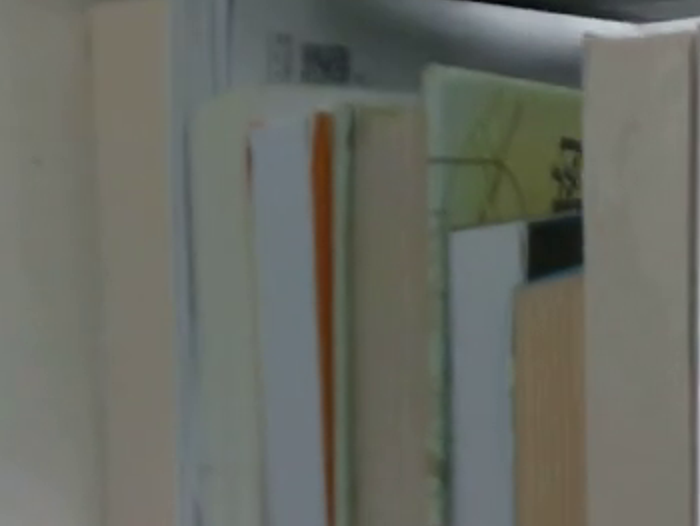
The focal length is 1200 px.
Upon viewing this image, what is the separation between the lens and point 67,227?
0.938 feet

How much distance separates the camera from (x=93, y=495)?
0.949 ft

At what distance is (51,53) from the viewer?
28.6cm

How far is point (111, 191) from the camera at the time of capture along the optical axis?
0.290 m

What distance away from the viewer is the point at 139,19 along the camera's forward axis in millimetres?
283

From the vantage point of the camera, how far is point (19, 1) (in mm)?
279

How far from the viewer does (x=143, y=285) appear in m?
0.283

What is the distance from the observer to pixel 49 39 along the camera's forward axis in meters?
0.286

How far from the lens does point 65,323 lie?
28.3 centimetres
